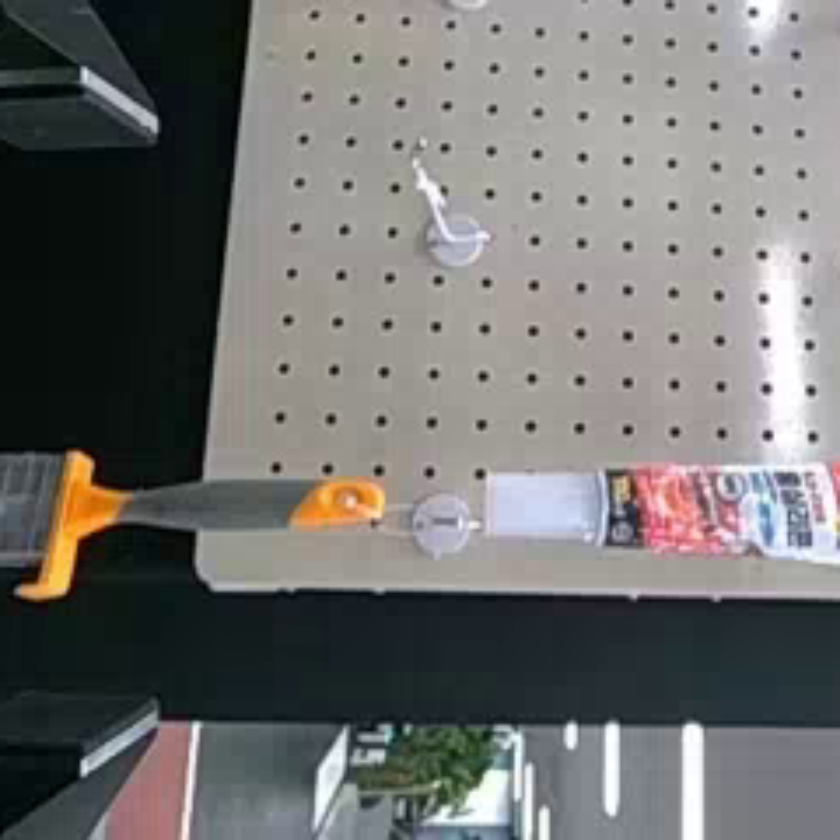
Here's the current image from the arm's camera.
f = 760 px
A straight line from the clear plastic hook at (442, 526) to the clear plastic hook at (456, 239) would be 171 millimeters long.
